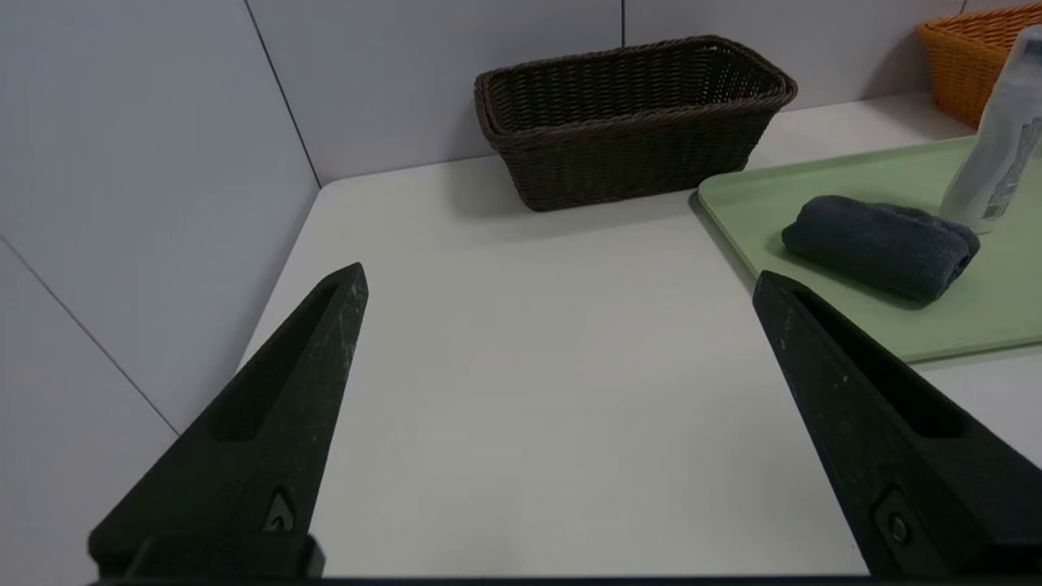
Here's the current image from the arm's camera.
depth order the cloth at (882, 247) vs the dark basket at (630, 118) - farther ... the dark basket
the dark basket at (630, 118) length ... 11.0in
